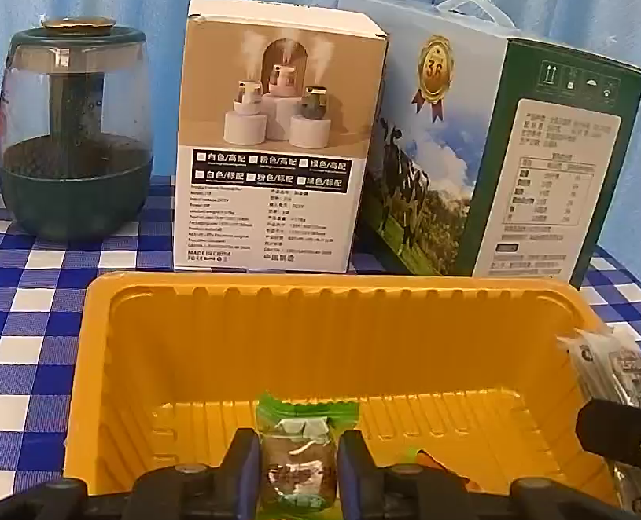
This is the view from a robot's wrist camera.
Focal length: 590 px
Estimate the camera's range to the spot at 362,92. Give it in inches.
Somewhere near 15.1 in.

How far is the white product box at 275,140 from where the picture was taken? Give it in inches.
It's 15.4 in away.

what depth is the small green-wrapped snack at 305,431 at
Give it in inches.
About 5.7 in.

Compared with the blue-and-green carton at 499,155, is the spot at 220,353 closer to the camera?
Yes

I'd like the distance from the camera to the yellow plastic tray at 176,305. Give it in inches.
About 10.7 in.

